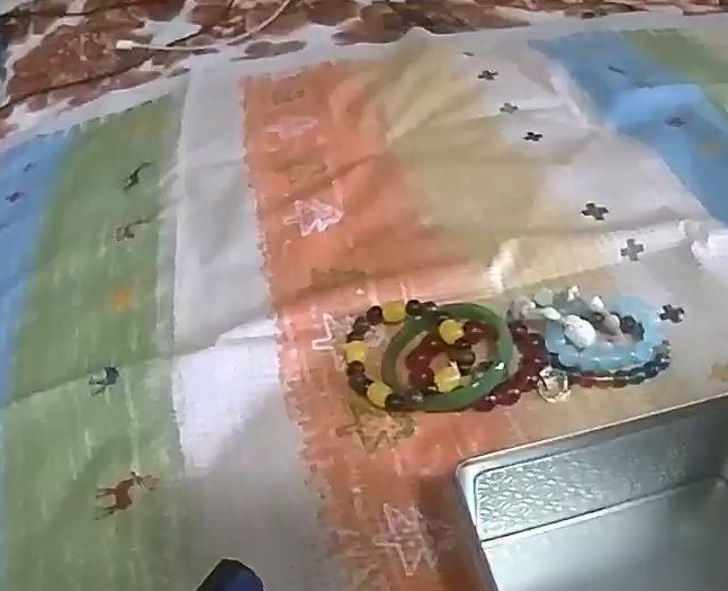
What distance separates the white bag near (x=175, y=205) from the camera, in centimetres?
The camera can't see the white bag from here.
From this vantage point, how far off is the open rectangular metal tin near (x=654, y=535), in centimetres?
From where the picture was taken, the open rectangular metal tin near (x=654, y=535) is about 28.0 cm away.
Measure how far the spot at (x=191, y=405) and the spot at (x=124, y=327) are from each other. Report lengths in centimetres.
Measured in 3D, the distance from the spot at (x=191, y=405) to the spot at (x=124, y=327) is 9.3 cm.
